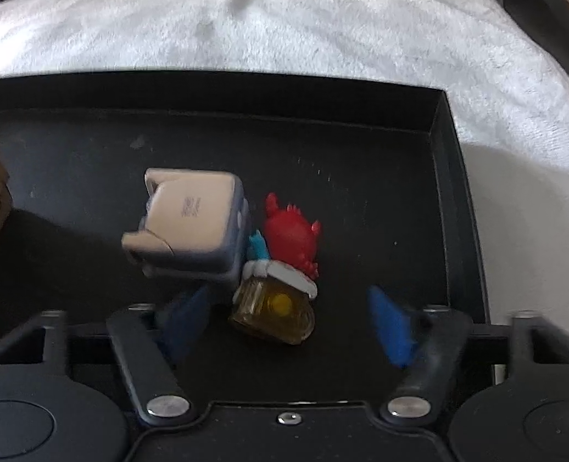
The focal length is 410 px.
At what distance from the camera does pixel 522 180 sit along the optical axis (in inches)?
8.22

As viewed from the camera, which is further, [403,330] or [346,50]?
[346,50]

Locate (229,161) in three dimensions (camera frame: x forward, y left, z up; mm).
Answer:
(222, 31, 38)

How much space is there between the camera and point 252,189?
20.9 centimetres

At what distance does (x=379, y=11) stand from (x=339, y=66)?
132mm

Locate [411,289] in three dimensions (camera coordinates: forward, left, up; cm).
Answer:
(17.1, -5.5, -2.6)

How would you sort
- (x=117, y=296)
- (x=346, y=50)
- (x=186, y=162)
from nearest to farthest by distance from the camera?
(x=117, y=296)
(x=186, y=162)
(x=346, y=50)

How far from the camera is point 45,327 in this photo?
0.260ft

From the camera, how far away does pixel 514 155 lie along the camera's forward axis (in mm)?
224

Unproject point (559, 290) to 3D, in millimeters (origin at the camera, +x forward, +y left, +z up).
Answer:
(161, -130, -32)

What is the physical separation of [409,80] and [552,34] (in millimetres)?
293

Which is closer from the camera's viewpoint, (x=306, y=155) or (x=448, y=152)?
(x=448, y=152)

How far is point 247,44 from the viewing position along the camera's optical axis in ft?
1.101

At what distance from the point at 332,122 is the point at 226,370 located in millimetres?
157

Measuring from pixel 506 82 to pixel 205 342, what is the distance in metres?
0.292

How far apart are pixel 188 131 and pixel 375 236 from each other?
12.9cm

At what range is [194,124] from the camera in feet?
0.797

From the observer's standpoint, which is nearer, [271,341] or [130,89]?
[271,341]

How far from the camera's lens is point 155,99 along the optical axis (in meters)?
0.246

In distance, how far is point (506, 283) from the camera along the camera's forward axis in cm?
16.8

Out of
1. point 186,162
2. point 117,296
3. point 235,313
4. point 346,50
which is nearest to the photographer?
point 235,313

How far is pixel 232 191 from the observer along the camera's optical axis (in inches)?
6.03

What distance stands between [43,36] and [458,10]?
0.487 m
